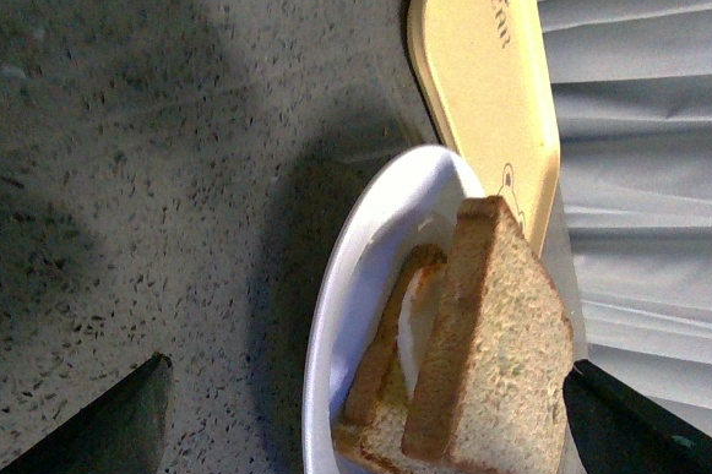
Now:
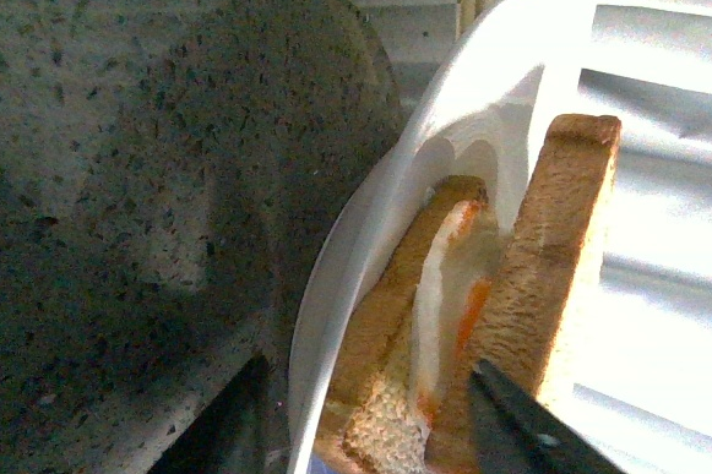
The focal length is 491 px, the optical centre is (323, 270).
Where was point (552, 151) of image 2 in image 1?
[460, 228]
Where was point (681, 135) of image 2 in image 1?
[668, 115]
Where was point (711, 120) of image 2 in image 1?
[692, 94]
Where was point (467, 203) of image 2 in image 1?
[421, 271]
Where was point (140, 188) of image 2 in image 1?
[206, 344]
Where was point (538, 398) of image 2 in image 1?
[462, 399]
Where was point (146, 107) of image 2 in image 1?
[200, 308]
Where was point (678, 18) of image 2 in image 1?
[622, 26]
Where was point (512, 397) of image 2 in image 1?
on the gripper
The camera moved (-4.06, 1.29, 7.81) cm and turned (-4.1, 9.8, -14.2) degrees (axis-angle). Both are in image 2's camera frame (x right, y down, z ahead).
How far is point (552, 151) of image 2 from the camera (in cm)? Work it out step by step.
Same point in image 1: (460, 228)
Lens distortion: small
With the camera's turn undone = (460, 228) rotated by (4.1, -9.8, 14.2) degrees = (384, 219)
Shift in x = 384 − 552 = -168 px
Pixels from centre = 384 − 323 = 61 px
Depth = (focal length × move right − pixels from centre × move ahead) / shift = (491 × (-4.06) − 61 × 7.81) / (-168) = (-1993.46 − 476.41) / (-168) = -2469.87 / (-168) = 14.7 cm
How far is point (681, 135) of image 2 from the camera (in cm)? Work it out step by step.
Same point in image 1: (668, 115)
Lens distortion: small
With the camera's turn undone = (668, 115) rotated by (4.1, -9.8, 14.2) degrees = (589, 167)
Shift in x = 589 − 681 = -92 px
Pixels from centre = 589 − 323 = 266 px
Depth = (focal length × move right − pixels from centre × move ahead) / shift = (491 × (-4.06) − 266 × 7.81) / (-92) = (-1993.46 − 2077.46) / (-92) = -4070.92 / (-92) = 44.2 cm
